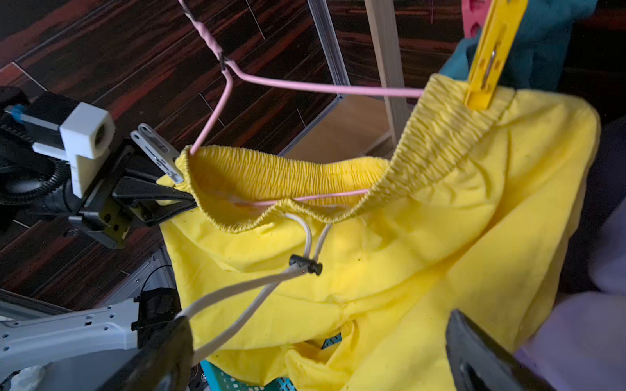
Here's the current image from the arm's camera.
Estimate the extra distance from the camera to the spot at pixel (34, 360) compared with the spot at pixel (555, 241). About 0.237 metres.
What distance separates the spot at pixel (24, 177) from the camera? About 0.258 metres.
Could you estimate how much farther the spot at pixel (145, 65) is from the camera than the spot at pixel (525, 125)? About 0.413 metres.
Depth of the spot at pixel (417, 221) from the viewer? About 0.230 metres.
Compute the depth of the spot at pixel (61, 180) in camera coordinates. About 0.262 metres.
